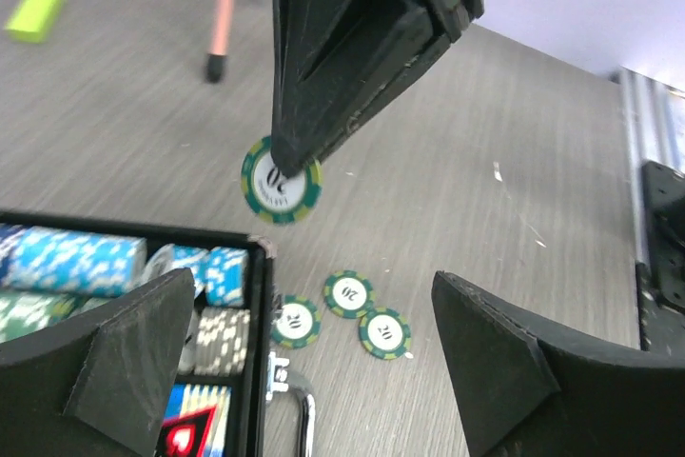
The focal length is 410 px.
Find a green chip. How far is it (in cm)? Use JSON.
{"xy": [282, 199], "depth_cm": 17.9}
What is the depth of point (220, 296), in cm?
26.3
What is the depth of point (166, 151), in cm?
36.4
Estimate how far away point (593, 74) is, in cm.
59.0
